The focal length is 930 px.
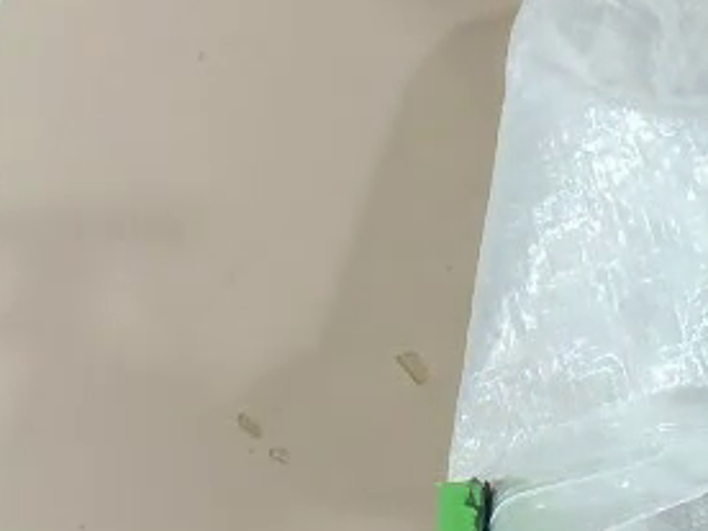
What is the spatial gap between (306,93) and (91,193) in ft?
0.267

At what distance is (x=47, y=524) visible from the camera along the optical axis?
31.8cm

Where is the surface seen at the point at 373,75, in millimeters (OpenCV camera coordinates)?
(5, -65, 314)

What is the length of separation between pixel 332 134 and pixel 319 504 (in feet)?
0.419

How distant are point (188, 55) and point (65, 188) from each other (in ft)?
0.203

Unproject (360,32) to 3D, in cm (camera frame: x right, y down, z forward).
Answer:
(0.1, -8.0, 31.3)

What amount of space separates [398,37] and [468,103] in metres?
0.033

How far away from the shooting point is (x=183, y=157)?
1.029ft

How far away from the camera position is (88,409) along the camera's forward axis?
31.7cm

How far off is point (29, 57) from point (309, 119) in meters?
0.103

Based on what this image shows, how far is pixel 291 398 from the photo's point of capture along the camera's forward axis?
1.045 feet

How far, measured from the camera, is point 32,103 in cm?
31.2

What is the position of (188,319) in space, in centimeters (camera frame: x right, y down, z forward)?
(-5.7, 1.8, 31.6)

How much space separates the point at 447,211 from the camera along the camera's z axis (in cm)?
31.7

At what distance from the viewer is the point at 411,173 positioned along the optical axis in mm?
316

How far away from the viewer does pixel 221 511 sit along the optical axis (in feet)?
1.048

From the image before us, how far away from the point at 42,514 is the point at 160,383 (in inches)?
2.64

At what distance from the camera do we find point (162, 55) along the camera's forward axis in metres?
0.312
